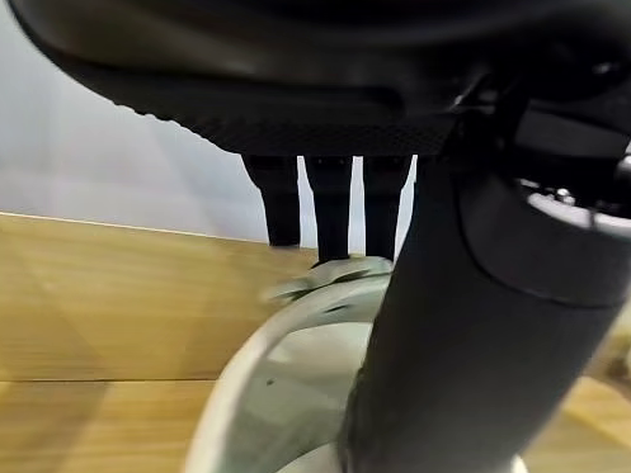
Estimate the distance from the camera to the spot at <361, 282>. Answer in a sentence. The spot at <361, 282> appears at a camera distance of 13.7 centimetres.
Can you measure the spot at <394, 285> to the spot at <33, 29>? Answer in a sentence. As the crow flies, the spot at <394, 285> to the spot at <33, 29> is 7.1 centimetres.
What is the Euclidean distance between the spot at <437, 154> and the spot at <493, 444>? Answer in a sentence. From the spot at <437, 154> to the spot at <493, 444> it is 6.1 centimetres.
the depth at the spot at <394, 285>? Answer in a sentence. By my estimate, the spot at <394, 285> is 7.3 centimetres from the camera.
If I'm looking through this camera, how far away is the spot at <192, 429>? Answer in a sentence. The spot at <192, 429> lies at roughly 20.9 centimetres from the camera.
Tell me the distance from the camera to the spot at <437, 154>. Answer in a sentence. The depth of the spot at <437, 154> is 6.4 centimetres.
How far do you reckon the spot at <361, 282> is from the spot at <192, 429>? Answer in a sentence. The spot at <361, 282> and the spot at <192, 429> are 13.6 centimetres apart.
